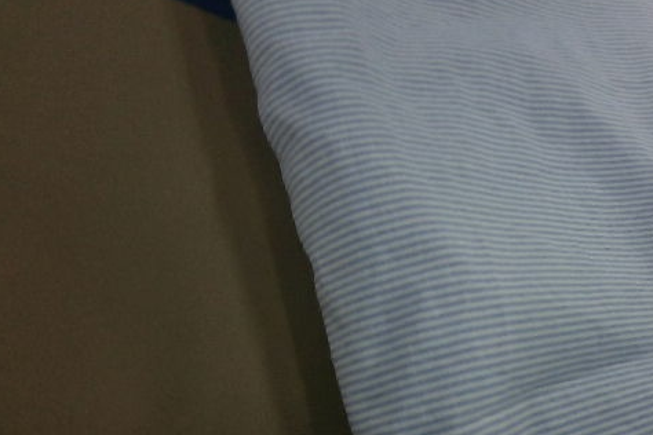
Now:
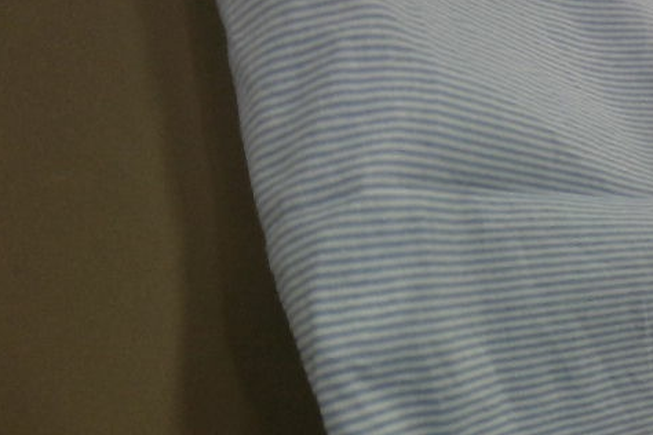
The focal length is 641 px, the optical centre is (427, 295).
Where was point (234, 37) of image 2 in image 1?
[324, 285]
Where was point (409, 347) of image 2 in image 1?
out of view
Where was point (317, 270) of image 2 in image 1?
out of view
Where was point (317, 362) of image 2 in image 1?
out of view
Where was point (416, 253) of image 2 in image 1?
out of view
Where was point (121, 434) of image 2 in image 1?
out of view
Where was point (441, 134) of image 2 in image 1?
[511, 355]
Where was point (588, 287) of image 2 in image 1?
out of view
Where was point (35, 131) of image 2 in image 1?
[154, 390]
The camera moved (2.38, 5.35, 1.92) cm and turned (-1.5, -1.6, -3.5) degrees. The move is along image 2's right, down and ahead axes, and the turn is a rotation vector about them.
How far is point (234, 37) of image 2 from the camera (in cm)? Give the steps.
In image 1: (324, 285)
Lens distortion: small
Corrected for the turn = (324, 285) rotated by (1.5, 1.6, 3.5) degrees = (344, 263)
Shift in y = 263 - 37 = 226 px
Pixels from centre = 263 - 295 = -32 px
Depth = (focal length * move down - pixels from centre * move ahead) / shift = (641 * 5.35 - (-32) * 1.92) / 226 = (3429.35 - (-61.44)) / 226 = 3490.79 / 226 = 15.4 cm
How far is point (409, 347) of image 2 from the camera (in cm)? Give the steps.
In image 1: out of view, so can't triangulate
Depth by eye ~ 14.6 cm
